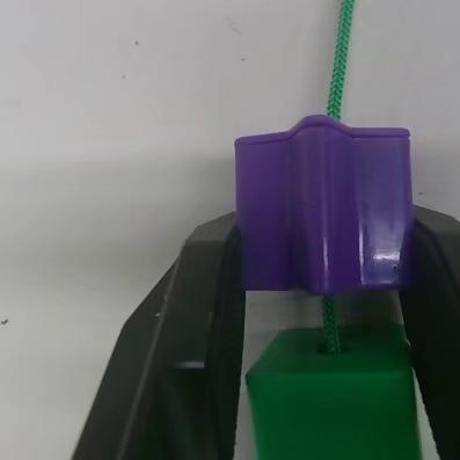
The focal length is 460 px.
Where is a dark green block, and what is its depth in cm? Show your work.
Pixel: (329, 389)
Edges: (251, 406), (413, 388)
Apparent span = √((413 − 251)² + (406 − 388)²) = 163 px
Real span ≈ 2.9 cm
Depth = focal length × real span / apparent span = 460 × 2.9 / 163 = 8.2 cm
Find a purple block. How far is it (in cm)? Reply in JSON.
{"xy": [322, 207], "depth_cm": 7.6}
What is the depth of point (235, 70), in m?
0.11
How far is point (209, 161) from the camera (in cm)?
11.0
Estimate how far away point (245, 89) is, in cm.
10.9
